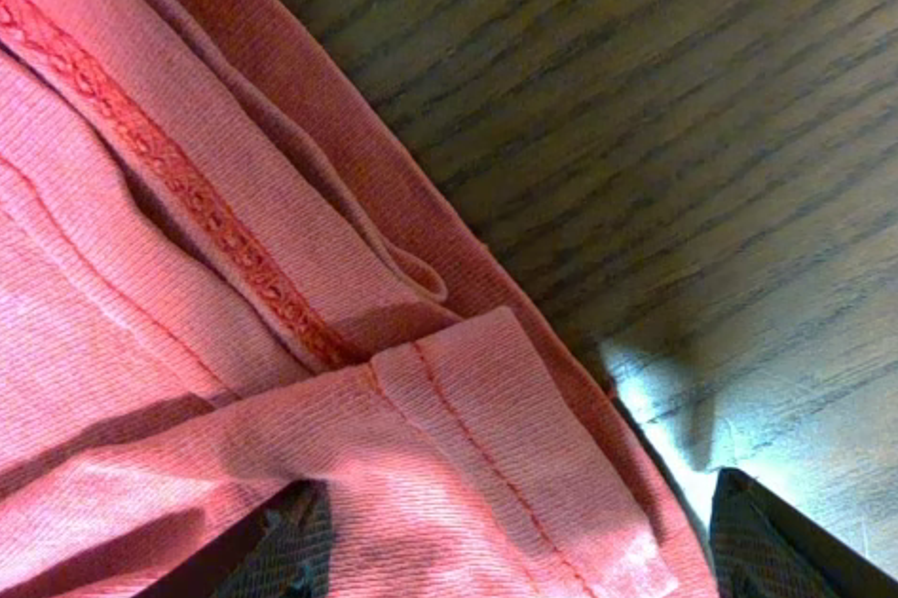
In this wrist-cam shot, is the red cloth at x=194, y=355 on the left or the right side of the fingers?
Left!
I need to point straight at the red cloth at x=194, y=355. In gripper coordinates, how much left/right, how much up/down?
Left by 0.046 m; up by 0.027 m
